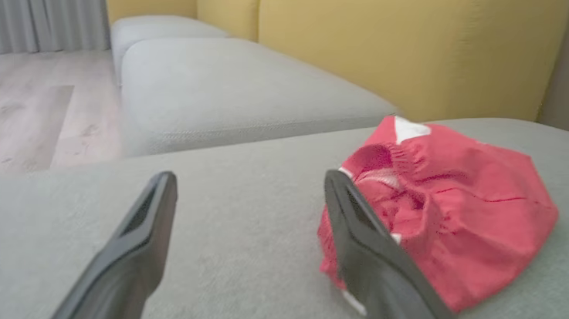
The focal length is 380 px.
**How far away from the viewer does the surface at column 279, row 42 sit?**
Roughly 149.4 centimetres from the viewpoint.

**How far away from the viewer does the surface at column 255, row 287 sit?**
Roughly 24.8 centimetres from the viewpoint.

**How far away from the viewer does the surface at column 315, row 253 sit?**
Roughly 28.2 centimetres from the viewpoint.

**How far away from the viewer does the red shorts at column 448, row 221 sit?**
Roughly 27.5 centimetres from the viewpoint.

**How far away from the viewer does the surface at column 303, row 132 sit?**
Roughly 71.1 centimetres from the viewpoint.

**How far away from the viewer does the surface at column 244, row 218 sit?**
Roughly 31.5 centimetres from the viewpoint.

